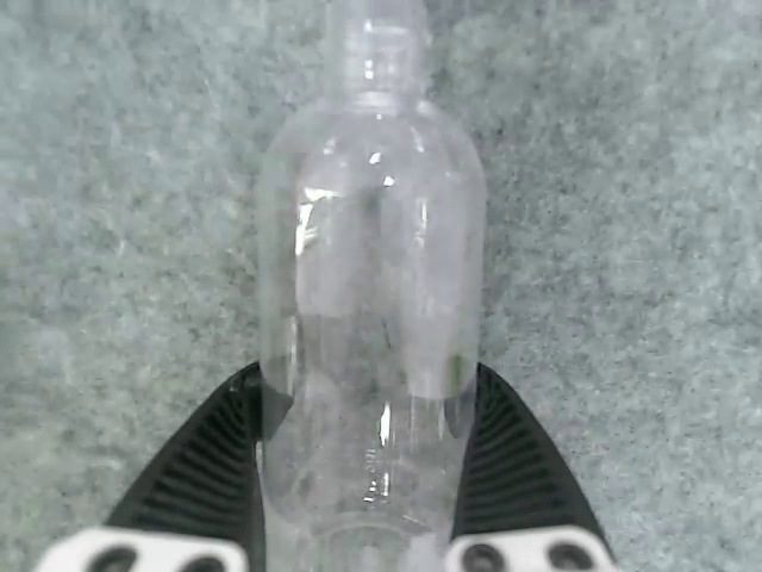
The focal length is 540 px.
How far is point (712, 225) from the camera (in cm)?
12.8
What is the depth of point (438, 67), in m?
0.116
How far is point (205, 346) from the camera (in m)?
0.122
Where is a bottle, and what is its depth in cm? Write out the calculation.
Pixel: (372, 193)
Endpoints: (257, 286), (480, 286)
Apparent span = 480 − 257 = 223 px
Actual span ≈ 4.9 cm
Depth = focal length × actual span / apparent span = 540 × 4.9 / 223 = 11.9 cm
